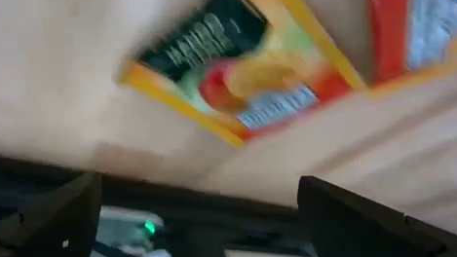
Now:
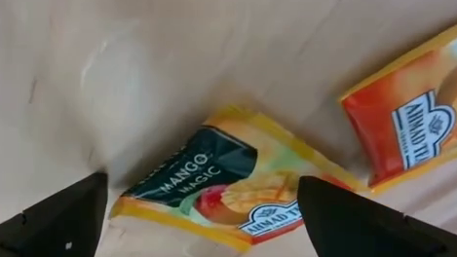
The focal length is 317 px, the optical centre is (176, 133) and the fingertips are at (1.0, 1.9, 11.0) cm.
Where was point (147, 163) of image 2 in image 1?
[161, 22]
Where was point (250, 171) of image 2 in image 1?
[259, 47]
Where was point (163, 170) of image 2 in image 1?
[174, 33]
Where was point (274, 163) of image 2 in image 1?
[283, 41]
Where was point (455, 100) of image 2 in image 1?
out of view
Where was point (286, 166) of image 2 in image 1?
[294, 48]
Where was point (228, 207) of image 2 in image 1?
[229, 91]
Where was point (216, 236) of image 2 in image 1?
[211, 126]
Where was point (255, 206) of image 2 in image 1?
[256, 92]
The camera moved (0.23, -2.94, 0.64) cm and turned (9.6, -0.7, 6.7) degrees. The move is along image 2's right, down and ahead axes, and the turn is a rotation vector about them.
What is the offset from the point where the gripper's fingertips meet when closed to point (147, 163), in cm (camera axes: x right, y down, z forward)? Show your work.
Match in image 1: (161, 22)
Lens distortion: small
Without the rotation = (161, 22) rotated by (-9.6, 0.7, -6.7) degrees = (156, 81)
Shift in y = 81 - 163 = -82 px
Pixels from centre = 81 - 133 = -52 px
Depth = (focal length × move down - pixels from centre × move ahead) / shift = (317 × (-2.94) - (-52) × 0.64) / (-82) = (-931.98 - (-33.28)) / (-82) = -898.7 / (-82) = 11.0 cm
Right of the camera = (x - centre x) × depth / focal length = (147 - 176) × 11.0 / 317 = -1.0 cm
Down from the camera = (y - centre y) × depth / focal length = (163 - 133) × 11.0 / 317 = 1.0 cm
From the fingertips = (right, down, depth) - fingertips = (-1.0, 1.0, 11.0) - (1.0, 1.9, 11.0) = (-2.0, -0.9, 0.0) cm
Would the fingertips close on that exact spot? yes
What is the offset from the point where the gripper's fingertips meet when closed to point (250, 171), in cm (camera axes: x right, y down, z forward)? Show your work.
Match in image 1: (259, 47)
Lens distortion: small
Without the rotation = (259, 47) rotated by (-9.6, 0.7, -6.7) degrees = (253, 93)
Shift in y = 93 - 171 = -78 px
Pixels from centre = 93 - 133 = -40 px
Depth = (focal length × move down - pixels from centre × move ahead) / shift = (317 × (-2.94) - (-40) × 0.64) / (-78) = (-931.98 - (-25.6)) / (-78) = -906.38 / (-78) = 11.6 cm
Right of the camera = (x - centre x) × depth / focal length = (250 - 176) × 11.6 / 317 = 2.7 cm
Down from the camera = (y - centre y) × depth / focal length = (171 - 133) × 11.6 / 317 = 1.4 cm
From the fingertips = (right, down, depth) - fingertips = (2.7, 1.4, 11.6) - (1.0, 1.9, 11.0) = (1.7, -0.5, 0.6) cm
Would the fingertips close on that exact spot? maybe
